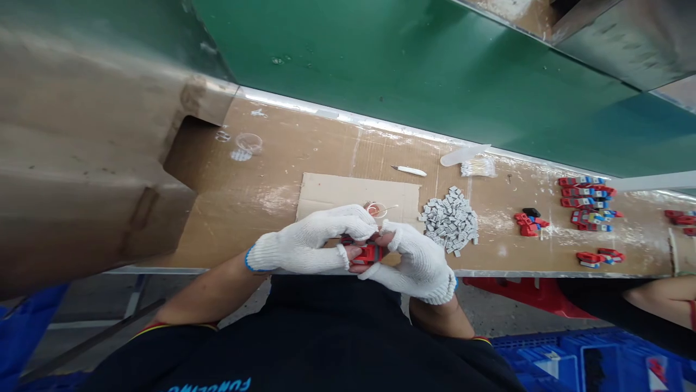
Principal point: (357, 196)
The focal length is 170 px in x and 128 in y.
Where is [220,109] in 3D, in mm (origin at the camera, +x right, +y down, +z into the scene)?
(-229, -193, 284)

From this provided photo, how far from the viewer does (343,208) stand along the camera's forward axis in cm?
19.1

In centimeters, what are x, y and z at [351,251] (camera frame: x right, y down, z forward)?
(-0.6, 7.4, 17.4)

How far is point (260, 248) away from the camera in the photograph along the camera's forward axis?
19.2 cm

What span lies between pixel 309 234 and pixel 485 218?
0.438 meters

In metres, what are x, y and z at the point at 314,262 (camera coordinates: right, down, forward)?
(-0.042, 0.084, 0.165)

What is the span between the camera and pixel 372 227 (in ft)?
0.567

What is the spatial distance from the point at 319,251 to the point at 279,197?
183 mm

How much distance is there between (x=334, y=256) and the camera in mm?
166

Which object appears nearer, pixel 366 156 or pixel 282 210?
pixel 282 210

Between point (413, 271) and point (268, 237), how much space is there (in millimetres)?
169

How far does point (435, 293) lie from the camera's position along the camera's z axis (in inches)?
7.58

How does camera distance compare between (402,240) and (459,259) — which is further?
(459,259)

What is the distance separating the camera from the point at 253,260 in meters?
0.188

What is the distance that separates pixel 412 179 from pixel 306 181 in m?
0.224

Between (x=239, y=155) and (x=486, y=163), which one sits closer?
(x=239, y=155)

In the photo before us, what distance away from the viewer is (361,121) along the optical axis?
0.368 m

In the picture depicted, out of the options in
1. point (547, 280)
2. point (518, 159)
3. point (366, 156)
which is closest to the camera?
point (366, 156)

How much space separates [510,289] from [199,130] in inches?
72.23

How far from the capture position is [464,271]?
1.265 feet

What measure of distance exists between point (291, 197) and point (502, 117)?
0.641 meters

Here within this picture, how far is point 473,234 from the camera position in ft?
1.287

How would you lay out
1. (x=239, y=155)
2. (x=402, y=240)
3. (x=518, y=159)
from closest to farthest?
(x=402, y=240) → (x=239, y=155) → (x=518, y=159)
